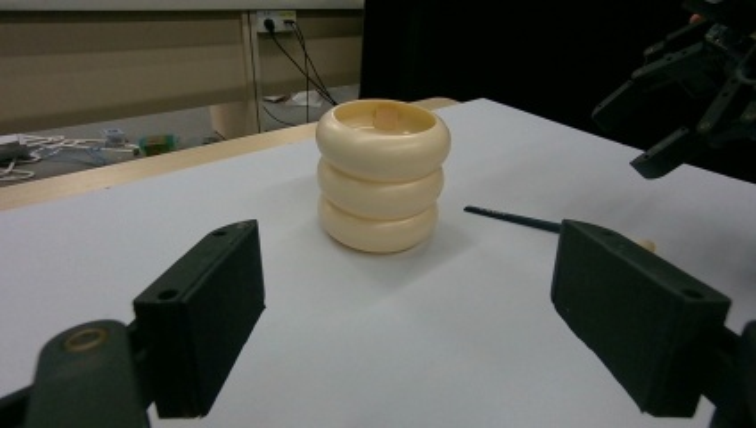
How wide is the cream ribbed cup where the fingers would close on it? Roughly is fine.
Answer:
~95 mm.
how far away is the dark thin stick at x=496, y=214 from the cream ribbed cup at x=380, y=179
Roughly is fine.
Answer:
~155 mm.
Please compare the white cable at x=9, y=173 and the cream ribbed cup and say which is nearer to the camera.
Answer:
The cream ribbed cup.
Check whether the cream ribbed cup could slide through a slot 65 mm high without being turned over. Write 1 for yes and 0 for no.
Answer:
0
